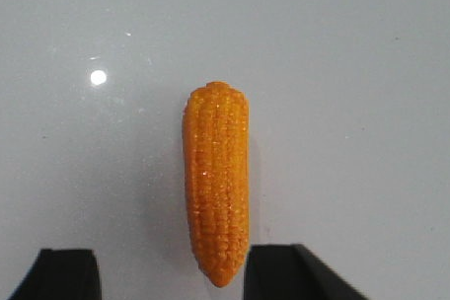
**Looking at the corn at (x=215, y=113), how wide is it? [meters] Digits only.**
0.040

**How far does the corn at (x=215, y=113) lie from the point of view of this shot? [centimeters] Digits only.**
32.4

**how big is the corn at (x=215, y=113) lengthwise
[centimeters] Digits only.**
13.6

